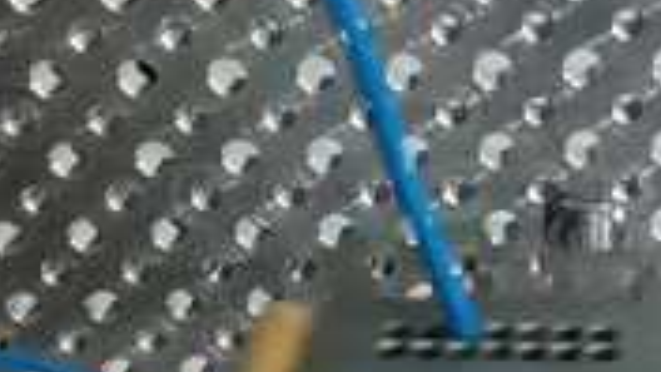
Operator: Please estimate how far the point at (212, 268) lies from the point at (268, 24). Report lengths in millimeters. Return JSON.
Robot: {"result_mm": 65}
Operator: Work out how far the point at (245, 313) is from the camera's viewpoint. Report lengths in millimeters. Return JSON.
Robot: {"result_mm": 291}
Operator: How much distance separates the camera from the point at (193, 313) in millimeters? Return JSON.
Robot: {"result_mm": 295}
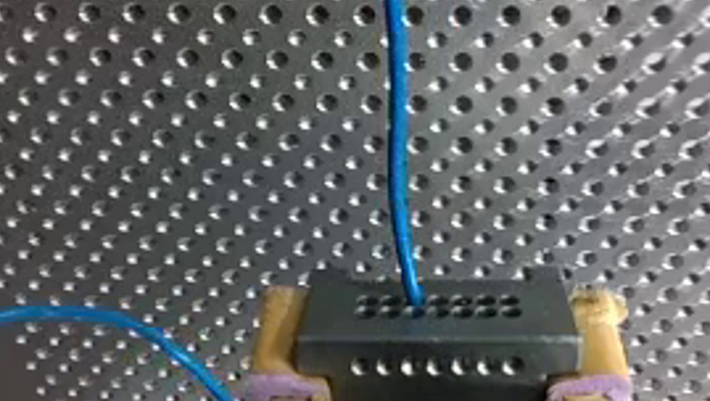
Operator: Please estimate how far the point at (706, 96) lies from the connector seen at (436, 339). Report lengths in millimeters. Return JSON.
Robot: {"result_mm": 261}
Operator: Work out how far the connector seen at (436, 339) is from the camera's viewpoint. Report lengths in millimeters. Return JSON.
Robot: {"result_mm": 109}
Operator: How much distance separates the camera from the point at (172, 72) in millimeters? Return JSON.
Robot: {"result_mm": 365}
